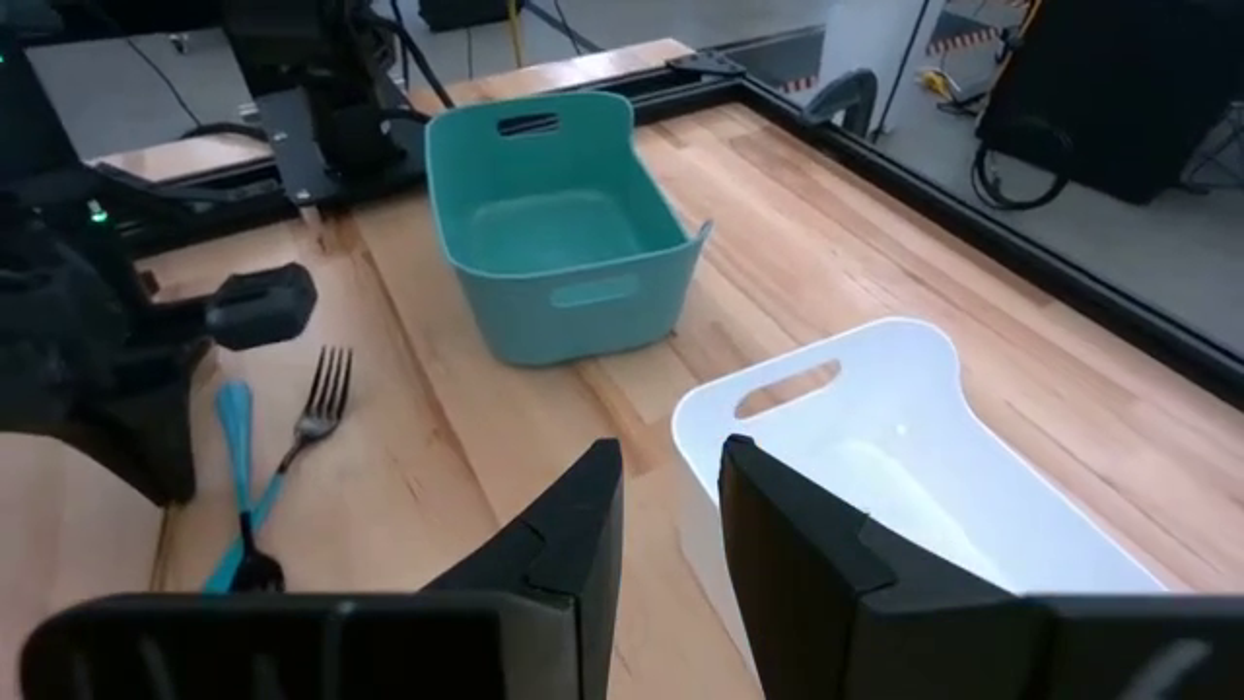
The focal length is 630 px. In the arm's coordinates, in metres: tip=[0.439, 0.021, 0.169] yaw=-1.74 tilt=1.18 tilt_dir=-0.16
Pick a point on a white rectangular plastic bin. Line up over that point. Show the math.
White rectangular plastic bin: pixel (883, 436)
Spot straight below the gripper: below the picture
Offset right in the picture ≈ 0.120 m
Offset up in the picture ≈ 0.138 m
Picture right, in the arm's axes = (cos(yaw), sin(yaw)) = (cos(-1.74), sin(-1.74)) = (-0.168, -0.986)
Picture up, in the arm's axes = (-sin(yaw), cos(yaw)) = (0.986, -0.168)
Move = offset right × picture right + offset up × picture up = 0.120 × (-0.168, -0.986) + 0.138 × (0.986, -0.168) = (0.116, -0.142) m
Target = tip + move = (0.439, 0.021) + (0.116, -0.142) = (0.555, -0.121) m
Distance to move = √(0.116² + (-0.142)²) = 0.183 m
Already lined up (within 0.02 m)? 0.183 ≥ 0.02, so no
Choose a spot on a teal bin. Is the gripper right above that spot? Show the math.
Teal bin: pixel (533, 185)
Spot straight below the gripper: below the picture
Offset right in the picture ≈ -0.080 m
Offset up in the picture ≈ 0.378 m
Picture right, in the arm's axes = (cos(yaw), sin(yaw)) = (cos(-1.74), sin(-1.74)) = (-0.168, -0.986)
Picture up, in the arm's axes = (-sin(yaw), cos(yaw)) = (0.986, -0.168)
Move = offset right × picture right + offset up × picture up = -0.080 × (-0.168, -0.986) + 0.378 × (0.986, -0.168) = (0.386, 0.015) m
Target = tip + move = (0.439, 0.021) + (0.386, 0.015) = (0.825, 0.036) m
Distance to move = √(0.386² + 0.015²) = 0.386 m
Lined up (within 0.02 m)? 0.386 ≥ 0.02, so no
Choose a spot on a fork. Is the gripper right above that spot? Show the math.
Fork: pixel (321, 417)
Spot straight below the gripper: below the picture
Offset right in the picture ≈ -0.176 m
Offset up in the picture ≈ 0.160 m
Picture right, in the arm's axes = (cos(yaw), sin(yaw)) = (cos(-1.74), sin(-1.74)) = (-0.168, -0.986)
Picture up, in the arm's axes = (-sin(yaw), cos(yaw)) = (0.986, -0.168)
Move = offset right × picture right + offset up × picture up = -0.176 × (-0.168, -0.986) + 0.160 × (0.986, -0.168) = (0.187, 0.147) m
Target = tip + move = (0.439, 0.021) + (0.187, 0.147) = (0.626, 0.168) m
Distance to move = √(0.187² + 0.147²) = 0.238 m
Lined up (within 0.02 m)? 0.238 ≥ 0.02, so no
